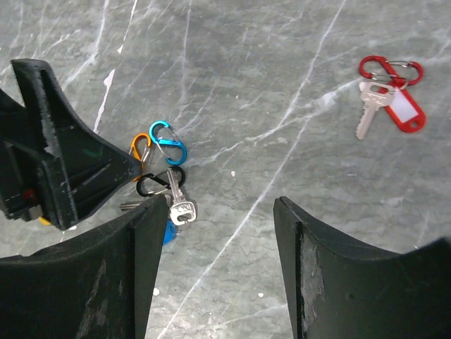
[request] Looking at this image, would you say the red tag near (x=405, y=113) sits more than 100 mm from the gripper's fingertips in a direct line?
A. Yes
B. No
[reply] A
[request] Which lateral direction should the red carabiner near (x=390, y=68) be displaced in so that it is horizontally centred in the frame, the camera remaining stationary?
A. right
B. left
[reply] B
